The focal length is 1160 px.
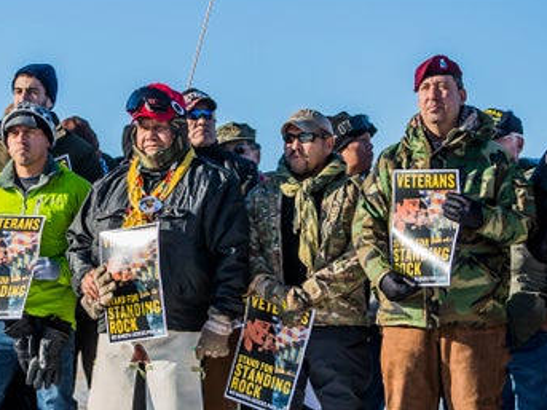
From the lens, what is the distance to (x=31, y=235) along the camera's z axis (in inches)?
284

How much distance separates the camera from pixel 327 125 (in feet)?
24.4

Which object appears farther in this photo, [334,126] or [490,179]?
[334,126]

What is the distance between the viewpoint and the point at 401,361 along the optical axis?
6.76 metres

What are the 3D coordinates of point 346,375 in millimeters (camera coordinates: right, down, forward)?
(436, 1021, 7012)

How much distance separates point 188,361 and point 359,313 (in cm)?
108

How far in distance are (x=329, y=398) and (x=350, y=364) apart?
0.77 ft

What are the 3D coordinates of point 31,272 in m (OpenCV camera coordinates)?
(-1.51, 0.42, 7.14)

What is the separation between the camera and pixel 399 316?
22.2 feet

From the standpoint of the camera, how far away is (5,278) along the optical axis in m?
7.16

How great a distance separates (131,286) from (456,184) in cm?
197

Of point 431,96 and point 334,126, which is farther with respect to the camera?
point 334,126

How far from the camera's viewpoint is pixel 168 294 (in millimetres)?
6794

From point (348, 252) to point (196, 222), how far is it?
951 millimetres

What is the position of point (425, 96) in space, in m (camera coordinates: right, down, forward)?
(0.89, -0.64, 6.93)

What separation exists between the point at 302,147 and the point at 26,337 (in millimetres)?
2095

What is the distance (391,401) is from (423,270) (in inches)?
31.3

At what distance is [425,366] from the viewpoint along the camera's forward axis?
6761mm

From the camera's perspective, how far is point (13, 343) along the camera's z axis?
7.20 metres

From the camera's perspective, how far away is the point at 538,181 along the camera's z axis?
720cm
